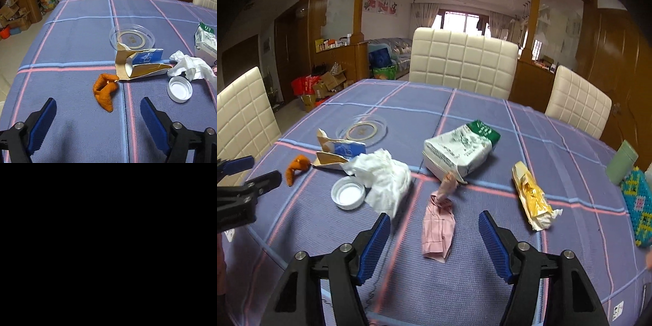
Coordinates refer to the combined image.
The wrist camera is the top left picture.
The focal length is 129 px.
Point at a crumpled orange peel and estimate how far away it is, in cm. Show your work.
Pixel: (104, 92)
Opposite edges: (101, 106), (108, 73)
Span in the image = √((108 − 101)² + (106 − 73)²) = 34 px
Real span ≈ 4.2 cm
Depth = focal length × real span / span in the image = 129 × 4.2 / 34 = 15.9 cm
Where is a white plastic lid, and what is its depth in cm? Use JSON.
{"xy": [179, 89], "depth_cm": 15.4}
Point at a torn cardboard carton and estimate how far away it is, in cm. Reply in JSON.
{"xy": [140, 64], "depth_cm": 17.5}
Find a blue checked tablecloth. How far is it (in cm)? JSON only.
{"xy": [78, 33], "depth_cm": 26.3}
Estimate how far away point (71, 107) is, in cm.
15.6
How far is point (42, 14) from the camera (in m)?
2.14
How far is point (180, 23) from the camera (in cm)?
28.6
